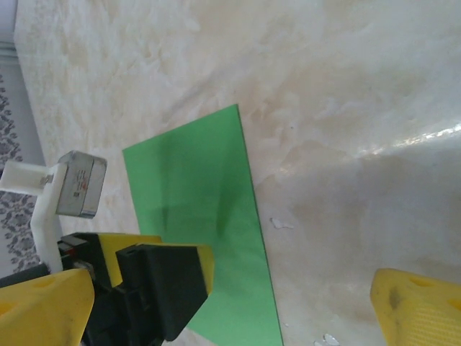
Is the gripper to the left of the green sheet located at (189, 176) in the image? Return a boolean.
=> False
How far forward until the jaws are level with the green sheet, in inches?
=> 5.7 in
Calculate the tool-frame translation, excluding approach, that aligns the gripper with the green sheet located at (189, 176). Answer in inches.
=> Left by 1.3 in, then down by 1.2 in
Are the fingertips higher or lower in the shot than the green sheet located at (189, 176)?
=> Lower
